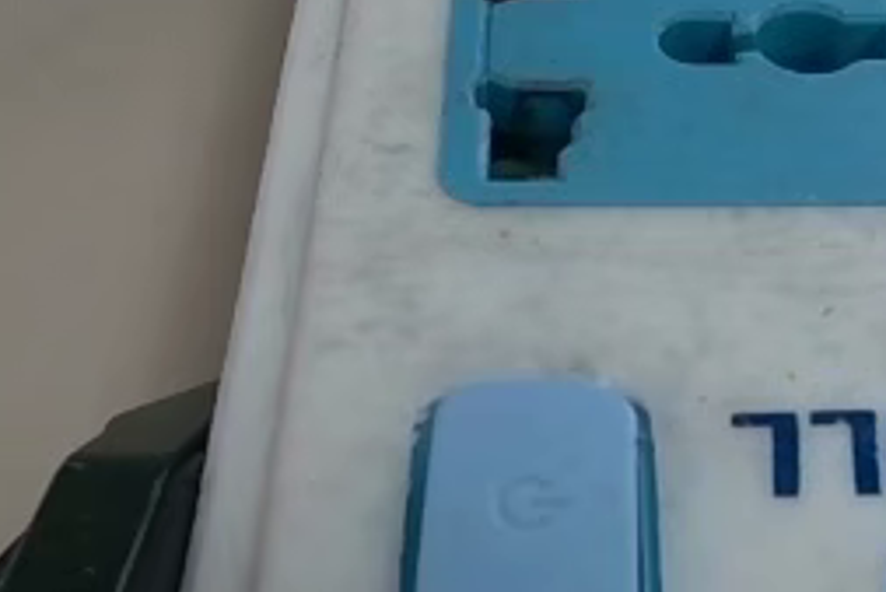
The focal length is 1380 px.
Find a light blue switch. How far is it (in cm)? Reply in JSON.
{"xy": [530, 562], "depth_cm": 6.6}
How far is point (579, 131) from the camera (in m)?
0.089
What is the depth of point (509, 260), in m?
0.081
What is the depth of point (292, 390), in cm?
7.5
